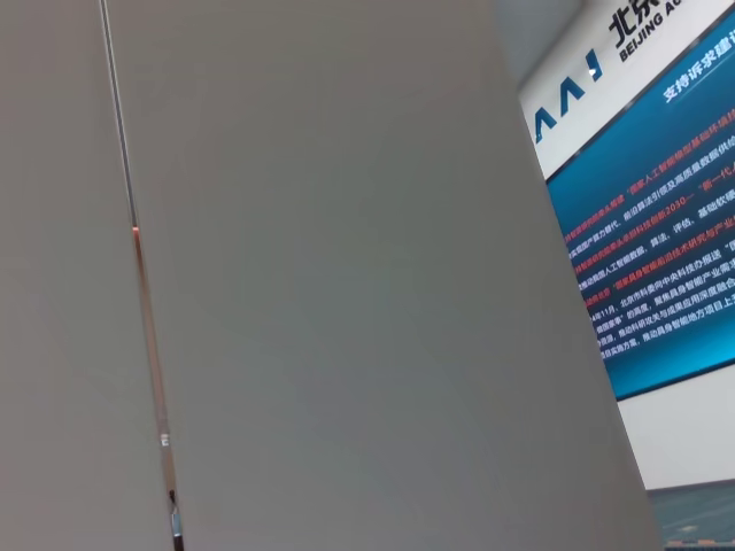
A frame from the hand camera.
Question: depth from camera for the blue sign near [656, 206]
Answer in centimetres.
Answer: 521.5 cm.

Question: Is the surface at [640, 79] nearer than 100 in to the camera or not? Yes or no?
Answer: No.

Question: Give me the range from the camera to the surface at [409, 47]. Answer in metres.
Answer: 0.705 m.

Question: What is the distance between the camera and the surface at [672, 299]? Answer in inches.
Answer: 204.3 in.

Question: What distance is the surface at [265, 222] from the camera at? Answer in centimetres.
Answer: 57.3 cm.

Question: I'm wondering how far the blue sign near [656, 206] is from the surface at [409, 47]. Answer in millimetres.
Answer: 4965 mm.

